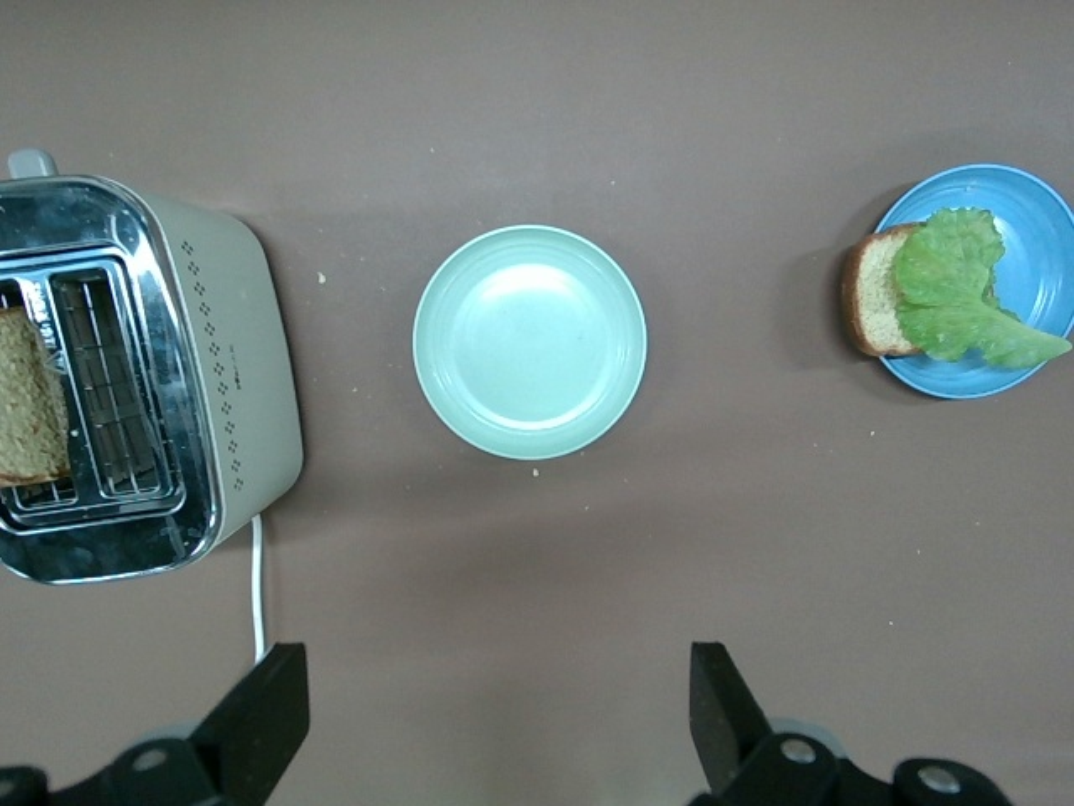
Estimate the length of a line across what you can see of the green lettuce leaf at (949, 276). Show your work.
True span ≈ 14.0 cm
Endpoints: (920, 228), (1004, 366)
Apparent span = √((1004 - 920)² + (366 - 228)²) = 162 px
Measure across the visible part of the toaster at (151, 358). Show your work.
True span ≈ 23.7 cm
Endpoints: (151, 195), (151, 573)
Apparent span = 573 - 195 = 378 px
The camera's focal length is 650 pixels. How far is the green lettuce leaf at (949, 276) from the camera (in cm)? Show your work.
Depth = focal length × true span / apparent span = 650 × 14.0 / 162 = 56.2 cm
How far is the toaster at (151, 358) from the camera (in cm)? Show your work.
Depth = focal length × true span / apparent span = 650 × 23.7 / 378 = 40.8 cm
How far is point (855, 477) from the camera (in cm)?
60.5
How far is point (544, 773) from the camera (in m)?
0.649
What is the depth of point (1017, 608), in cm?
63.1
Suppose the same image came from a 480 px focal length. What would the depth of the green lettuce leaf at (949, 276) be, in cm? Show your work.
Depth = focal length × true span / apparent span = 480 × 14.0 / 162 = 41.5 cm
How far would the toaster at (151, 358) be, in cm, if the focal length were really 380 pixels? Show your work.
Depth = focal length × true span / apparent span = 380 × 23.7 / 378 = 23.8 cm
